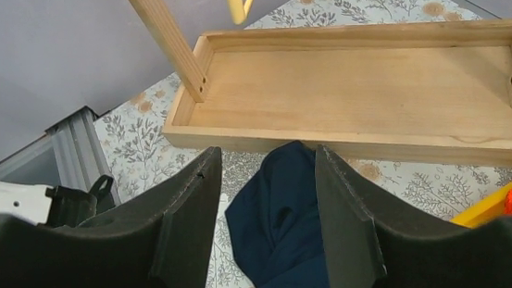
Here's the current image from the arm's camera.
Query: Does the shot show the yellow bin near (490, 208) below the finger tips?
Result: yes
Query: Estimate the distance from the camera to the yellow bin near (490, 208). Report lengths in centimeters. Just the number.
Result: 41.2
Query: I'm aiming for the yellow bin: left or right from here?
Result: right
